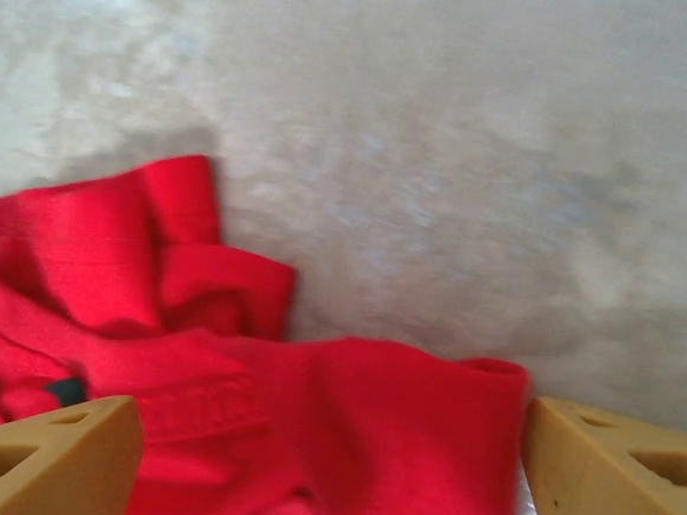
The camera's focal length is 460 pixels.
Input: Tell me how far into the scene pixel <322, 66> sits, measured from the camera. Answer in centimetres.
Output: roughly 10.7 centimetres
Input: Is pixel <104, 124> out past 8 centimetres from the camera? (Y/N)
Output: Y
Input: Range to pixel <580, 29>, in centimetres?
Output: roughly 8.3 centimetres
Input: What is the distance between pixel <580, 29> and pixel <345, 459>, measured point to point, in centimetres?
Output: roughly 9.5 centimetres
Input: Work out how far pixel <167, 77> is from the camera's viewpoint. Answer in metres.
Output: roughly 0.129 metres
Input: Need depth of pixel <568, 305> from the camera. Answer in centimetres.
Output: roughly 9.1 centimetres
